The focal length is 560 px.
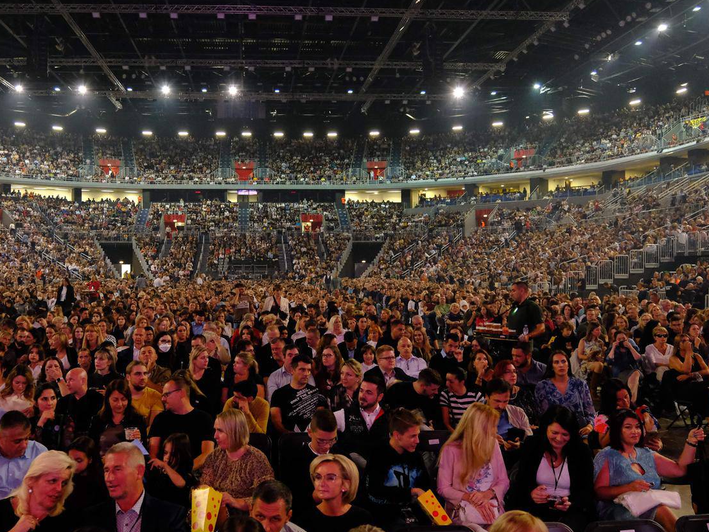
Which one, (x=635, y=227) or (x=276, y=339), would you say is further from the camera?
(x=635, y=227)

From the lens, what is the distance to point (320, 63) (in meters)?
20.6

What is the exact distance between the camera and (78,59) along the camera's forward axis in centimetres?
1910

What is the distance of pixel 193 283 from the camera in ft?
76.2

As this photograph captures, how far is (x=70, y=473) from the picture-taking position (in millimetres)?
2678

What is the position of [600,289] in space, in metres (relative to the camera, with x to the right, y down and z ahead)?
(7.21, 0.69, 17.44)

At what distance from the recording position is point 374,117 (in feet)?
122

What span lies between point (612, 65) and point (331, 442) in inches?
1129

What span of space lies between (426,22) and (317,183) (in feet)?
70.9

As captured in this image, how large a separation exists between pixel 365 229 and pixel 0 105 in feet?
80.5

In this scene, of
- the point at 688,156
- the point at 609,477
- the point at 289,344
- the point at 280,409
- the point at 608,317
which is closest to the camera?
the point at 609,477

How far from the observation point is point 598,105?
34911 millimetres

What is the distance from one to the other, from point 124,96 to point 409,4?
1488 centimetres

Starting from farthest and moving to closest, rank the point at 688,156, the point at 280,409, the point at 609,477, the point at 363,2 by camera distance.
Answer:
the point at 688,156 → the point at 363,2 → the point at 280,409 → the point at 609,477

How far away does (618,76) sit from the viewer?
2968 cm

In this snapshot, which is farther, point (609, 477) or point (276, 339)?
point (276, 339)

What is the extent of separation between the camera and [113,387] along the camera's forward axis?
4183 mm

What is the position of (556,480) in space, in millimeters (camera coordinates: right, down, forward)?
(1323, 1427, 3881)

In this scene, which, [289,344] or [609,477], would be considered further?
[289,344]

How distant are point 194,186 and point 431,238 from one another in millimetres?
16915

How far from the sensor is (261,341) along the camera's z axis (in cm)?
792

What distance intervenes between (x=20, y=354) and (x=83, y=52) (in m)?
17.3

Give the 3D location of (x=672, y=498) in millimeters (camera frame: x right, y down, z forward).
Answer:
(2063, 1525, 3925)
